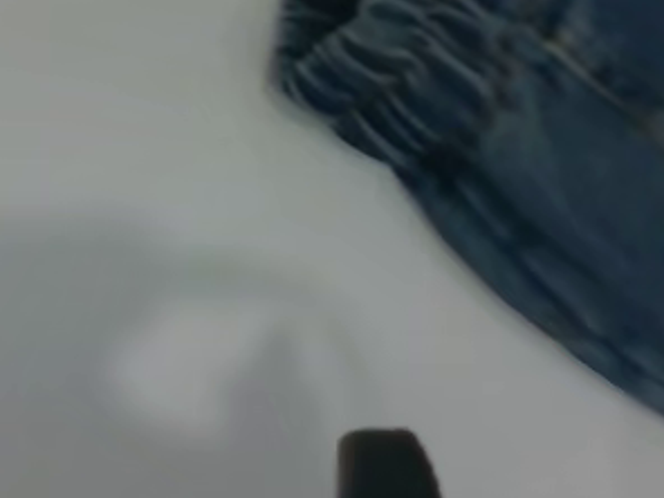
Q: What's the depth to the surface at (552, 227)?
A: Its depth is about 33.1 centimetres.
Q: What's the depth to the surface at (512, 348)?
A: Its depth is about 34.1 centimetres.
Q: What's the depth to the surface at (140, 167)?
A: Its depth is about 32.6 centimetres.
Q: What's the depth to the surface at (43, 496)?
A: Its depth is about 30.8 centimetres.
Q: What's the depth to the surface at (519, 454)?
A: Its depth is about 33.8 centimetres.
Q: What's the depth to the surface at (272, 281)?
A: Its depth is about 32.9 centimetres.
